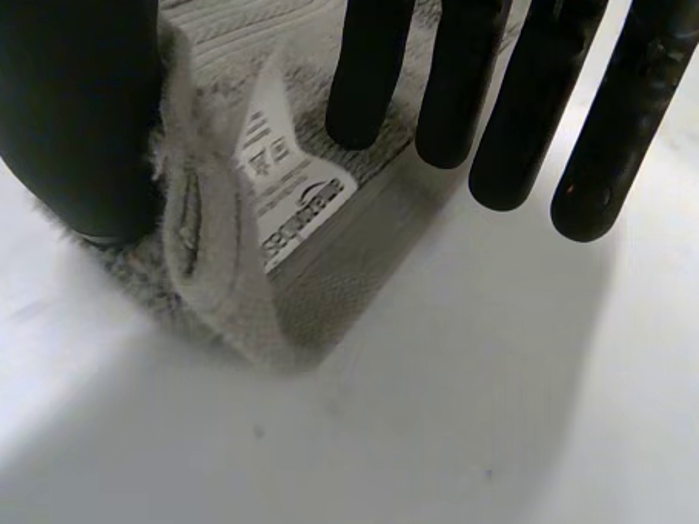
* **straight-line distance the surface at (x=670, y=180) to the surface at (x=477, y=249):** 10.1 cm
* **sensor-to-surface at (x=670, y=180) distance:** 20.6 cm
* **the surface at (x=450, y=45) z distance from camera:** 13.6 cm
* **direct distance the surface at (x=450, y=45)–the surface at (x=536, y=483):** 9.5 cm
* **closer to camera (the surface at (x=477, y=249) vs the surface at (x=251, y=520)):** The surface at (x=251, y=520)
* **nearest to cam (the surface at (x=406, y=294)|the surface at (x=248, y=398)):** The surface at (x=248, y=398)
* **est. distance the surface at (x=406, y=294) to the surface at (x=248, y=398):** 4.4 cm
